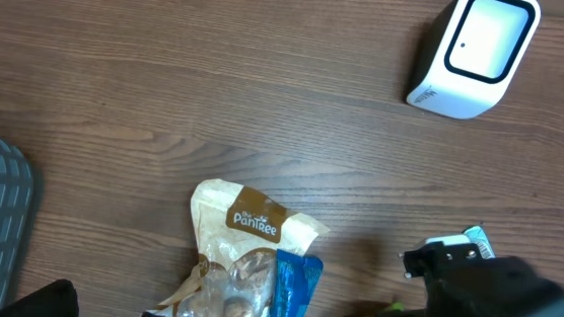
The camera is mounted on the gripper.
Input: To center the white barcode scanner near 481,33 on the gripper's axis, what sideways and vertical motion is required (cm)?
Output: Right 25 cm and up 6 cm
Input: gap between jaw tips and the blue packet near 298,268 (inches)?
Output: 12 in
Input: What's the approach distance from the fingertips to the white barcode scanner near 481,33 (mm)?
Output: 318 mm
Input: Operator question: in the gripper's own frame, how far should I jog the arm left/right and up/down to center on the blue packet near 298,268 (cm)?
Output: Right 6 cm and down 18 cm
